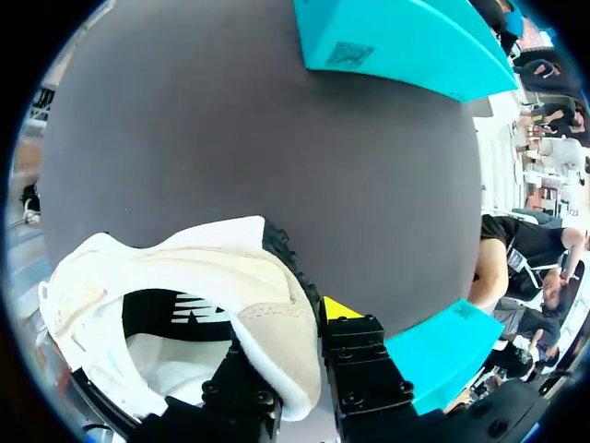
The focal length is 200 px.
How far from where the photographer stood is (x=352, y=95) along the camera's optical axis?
18.8 cm

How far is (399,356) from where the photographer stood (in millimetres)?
233

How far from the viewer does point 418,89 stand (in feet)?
0.657

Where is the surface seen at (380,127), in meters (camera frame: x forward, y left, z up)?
(0.203, -0.087, 0.121)

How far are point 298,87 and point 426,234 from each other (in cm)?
26.1

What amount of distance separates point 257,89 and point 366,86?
0.132 m

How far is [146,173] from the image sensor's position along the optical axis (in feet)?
0.525

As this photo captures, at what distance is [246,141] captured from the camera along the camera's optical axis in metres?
0.180

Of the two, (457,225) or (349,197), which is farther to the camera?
(457,225)

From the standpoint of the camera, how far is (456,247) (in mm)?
274

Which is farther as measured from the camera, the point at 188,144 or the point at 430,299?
the point at 430,299

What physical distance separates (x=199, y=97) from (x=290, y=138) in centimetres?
12.1

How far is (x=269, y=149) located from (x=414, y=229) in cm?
21.3

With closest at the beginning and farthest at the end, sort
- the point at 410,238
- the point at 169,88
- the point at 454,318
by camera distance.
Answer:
the point at 169,88, the point at 410,238, the point at 454,318

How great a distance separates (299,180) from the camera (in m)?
0.199

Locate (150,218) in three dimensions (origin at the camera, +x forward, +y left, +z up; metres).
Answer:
(0.172, 0.185, 0.010)

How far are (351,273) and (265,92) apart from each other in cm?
23.7

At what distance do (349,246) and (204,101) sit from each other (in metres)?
0.240

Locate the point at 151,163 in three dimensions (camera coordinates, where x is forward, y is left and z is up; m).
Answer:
(0.160, 0.180, 0.073)

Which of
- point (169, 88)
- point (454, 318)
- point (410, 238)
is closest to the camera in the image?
point (169, 88)

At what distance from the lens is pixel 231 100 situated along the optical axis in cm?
16.5

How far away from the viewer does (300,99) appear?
180 millimetres

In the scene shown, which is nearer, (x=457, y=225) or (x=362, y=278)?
(x=362, y=278)
